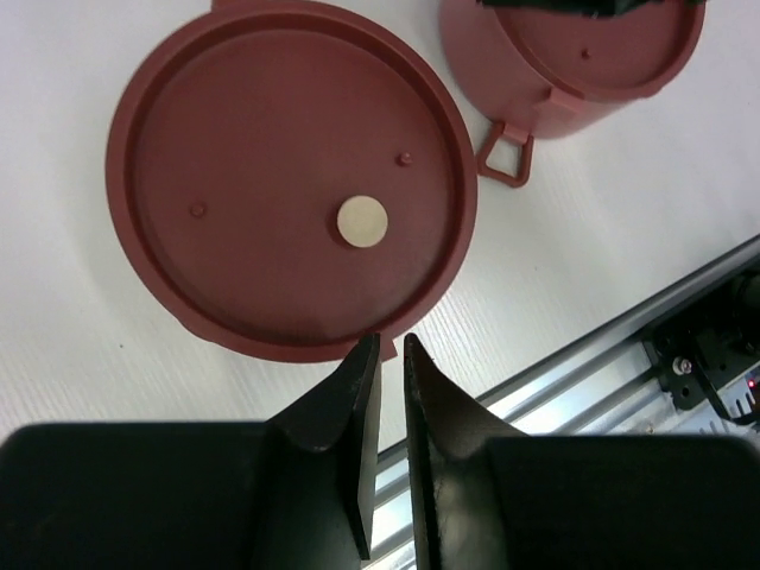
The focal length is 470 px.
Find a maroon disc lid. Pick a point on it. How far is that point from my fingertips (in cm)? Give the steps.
Where the fingertips would meet: pixel (389, 345), depth ~ 14.9 cm
Maroon disc lid: pixel (291, 181), depth ~ 18.9 cm
Forward = object depth - fingertip depth = 18.9 - 14.9 = 4.0 cm
Right of the fingertips ~ -3.9 cm
Down from the fingertips ~ -6.2 cm
Total distance = sqrt(forward**2 + right**2 + down**2) = sqrt(4.0**2 + (-3.9)**2 + (-6.2)**2) = 8.3 cm
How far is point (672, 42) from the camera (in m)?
0.275
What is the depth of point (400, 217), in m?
0.200
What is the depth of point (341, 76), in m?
0.191
